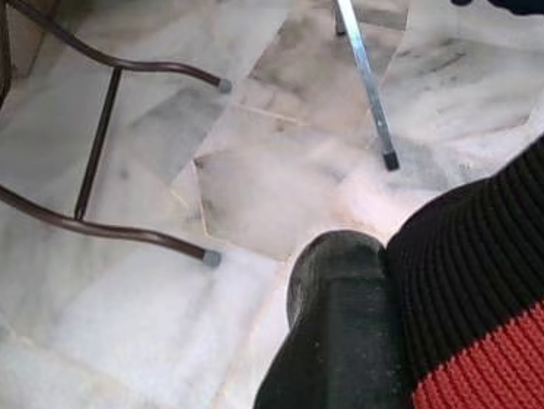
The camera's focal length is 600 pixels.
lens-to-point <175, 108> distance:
125.6 cm
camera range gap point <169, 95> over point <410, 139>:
26.2 cm
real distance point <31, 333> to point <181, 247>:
29.0 cm
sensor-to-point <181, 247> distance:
93.8 cm
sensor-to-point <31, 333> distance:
99.7 cm
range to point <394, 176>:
98.3 cm
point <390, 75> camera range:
115.3 cm
